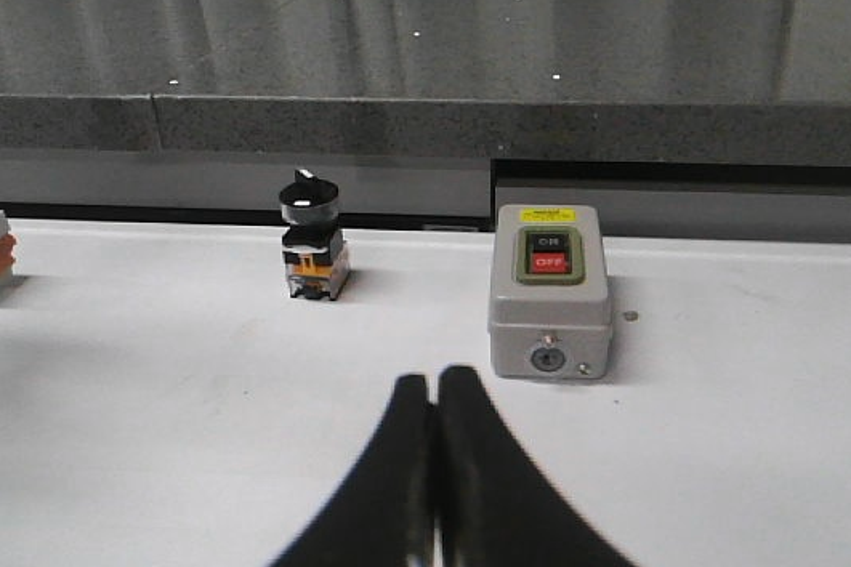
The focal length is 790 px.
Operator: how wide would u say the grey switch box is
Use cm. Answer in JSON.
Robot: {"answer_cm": 5.5}
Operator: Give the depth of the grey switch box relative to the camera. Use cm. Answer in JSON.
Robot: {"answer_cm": 37.3}
